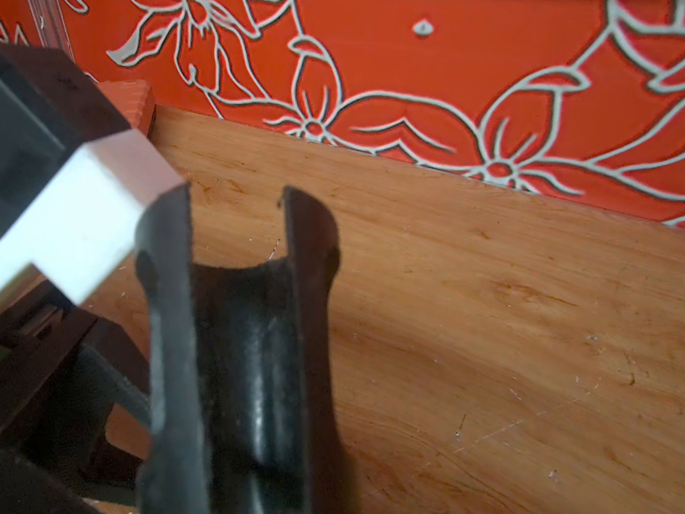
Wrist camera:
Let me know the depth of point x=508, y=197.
Roughly 50.1 cm.
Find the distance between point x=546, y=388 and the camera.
Around 33.0 cm.
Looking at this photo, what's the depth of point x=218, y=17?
Roughly 54.7 cm.
